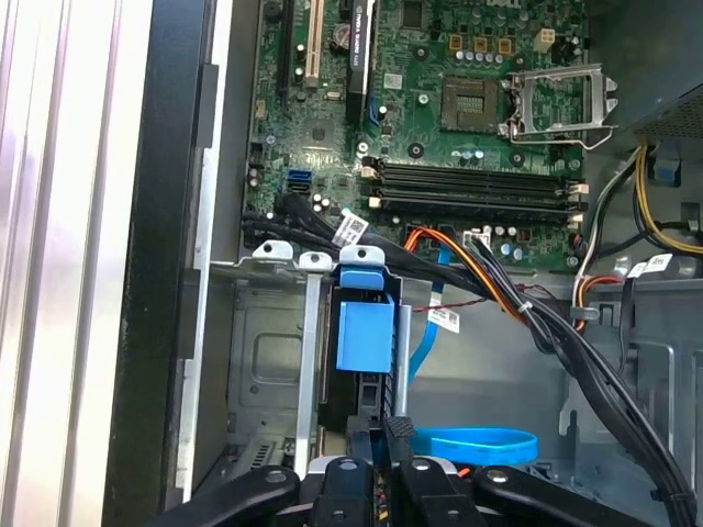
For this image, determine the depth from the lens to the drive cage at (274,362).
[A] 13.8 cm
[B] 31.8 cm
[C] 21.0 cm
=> B
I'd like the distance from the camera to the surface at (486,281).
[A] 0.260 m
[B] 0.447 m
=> A
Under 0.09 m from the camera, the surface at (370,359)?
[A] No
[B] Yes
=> A
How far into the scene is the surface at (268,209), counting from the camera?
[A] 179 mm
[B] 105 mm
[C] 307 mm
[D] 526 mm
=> C
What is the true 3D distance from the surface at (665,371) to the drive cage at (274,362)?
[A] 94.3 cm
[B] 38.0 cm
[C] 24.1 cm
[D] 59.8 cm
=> C
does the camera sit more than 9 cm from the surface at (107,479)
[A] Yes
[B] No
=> A
